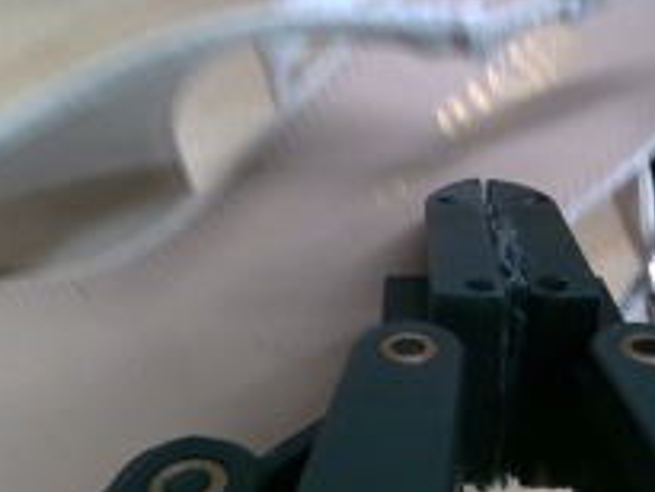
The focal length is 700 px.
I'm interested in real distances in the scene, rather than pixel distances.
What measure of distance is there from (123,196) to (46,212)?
0.047 feet

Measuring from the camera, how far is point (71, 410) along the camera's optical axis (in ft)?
0.448

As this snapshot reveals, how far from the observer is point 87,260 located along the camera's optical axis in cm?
13.2

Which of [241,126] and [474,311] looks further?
[241,126]

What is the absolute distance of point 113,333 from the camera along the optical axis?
5.10 inches

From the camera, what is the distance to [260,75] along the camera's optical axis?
0.164m

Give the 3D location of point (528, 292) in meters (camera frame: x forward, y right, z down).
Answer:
(0.083, 0.025, 0.006)

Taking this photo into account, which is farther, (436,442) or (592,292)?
(592,292)

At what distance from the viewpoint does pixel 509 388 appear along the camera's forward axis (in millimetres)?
85

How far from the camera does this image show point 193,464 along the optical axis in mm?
64

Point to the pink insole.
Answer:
(378, 164)

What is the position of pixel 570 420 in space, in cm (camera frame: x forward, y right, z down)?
(8.4, 3.1, 2.2)

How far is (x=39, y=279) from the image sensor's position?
12.8 centimetres

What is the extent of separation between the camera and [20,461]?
132mm

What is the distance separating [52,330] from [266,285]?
41 millimetres

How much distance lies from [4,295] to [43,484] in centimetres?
3.5

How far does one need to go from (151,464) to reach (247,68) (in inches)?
4.56

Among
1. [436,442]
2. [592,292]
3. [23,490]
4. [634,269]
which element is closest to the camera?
[436,442]
